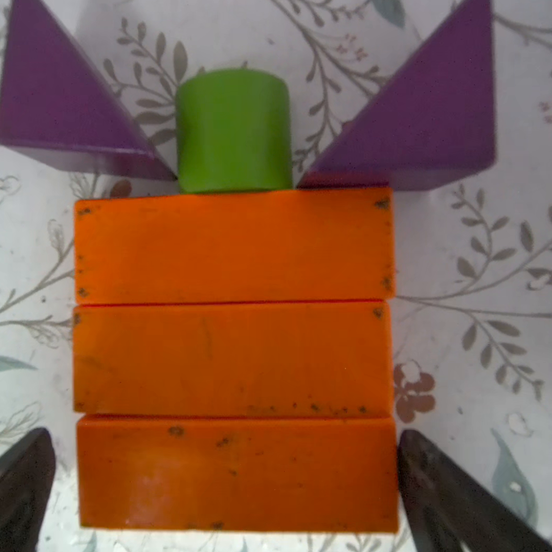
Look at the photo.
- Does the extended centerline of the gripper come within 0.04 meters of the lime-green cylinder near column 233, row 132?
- no
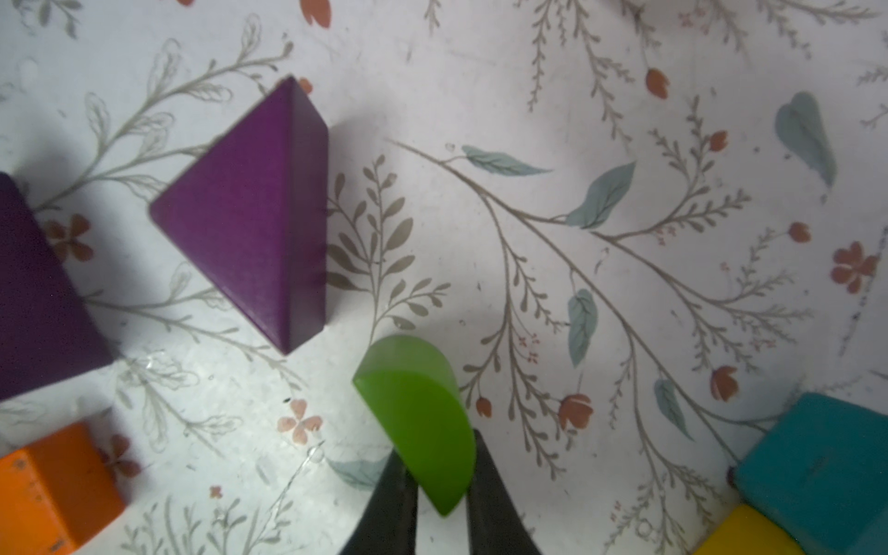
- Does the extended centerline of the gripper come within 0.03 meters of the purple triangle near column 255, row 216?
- no
